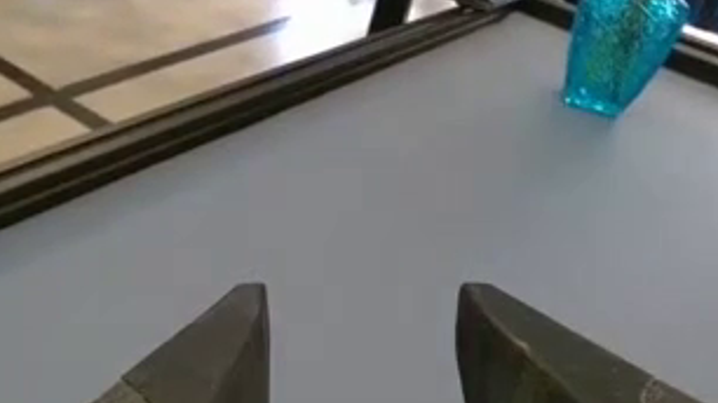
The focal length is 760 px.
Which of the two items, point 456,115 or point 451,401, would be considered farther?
point 456,115

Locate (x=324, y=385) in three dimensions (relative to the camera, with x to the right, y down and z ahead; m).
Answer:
(-0.014, 0.070, 0.290)

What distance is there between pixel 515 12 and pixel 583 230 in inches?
15.38

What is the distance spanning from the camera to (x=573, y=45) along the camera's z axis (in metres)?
0.569

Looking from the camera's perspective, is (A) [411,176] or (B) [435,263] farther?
(A) [411,176]

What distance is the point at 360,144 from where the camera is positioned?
456mm

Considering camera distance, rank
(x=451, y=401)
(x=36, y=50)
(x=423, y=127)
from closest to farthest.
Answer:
(x=451, y=401), (x=423, y=127), (x=36, y=50)

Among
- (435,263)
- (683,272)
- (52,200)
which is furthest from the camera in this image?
(683,272)

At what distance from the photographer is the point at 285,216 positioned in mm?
376

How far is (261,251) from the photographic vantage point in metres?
0.348

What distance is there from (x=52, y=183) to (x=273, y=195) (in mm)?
108

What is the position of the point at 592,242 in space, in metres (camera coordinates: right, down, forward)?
(0.125, 0.022, 0.423)

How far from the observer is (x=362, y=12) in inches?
122.85

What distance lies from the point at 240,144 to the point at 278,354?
0.161 m

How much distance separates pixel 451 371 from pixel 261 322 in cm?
23.0

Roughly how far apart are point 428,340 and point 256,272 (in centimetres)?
7.9

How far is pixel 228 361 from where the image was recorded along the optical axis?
0.079 m

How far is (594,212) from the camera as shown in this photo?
45.1cm

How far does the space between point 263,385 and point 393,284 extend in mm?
260

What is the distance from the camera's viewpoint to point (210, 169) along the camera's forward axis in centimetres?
39.5

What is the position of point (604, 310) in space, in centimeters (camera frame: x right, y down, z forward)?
(11.5, 5.2, 37.3)

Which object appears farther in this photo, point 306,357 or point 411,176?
point 411,176

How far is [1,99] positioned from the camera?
193.1 centimetres
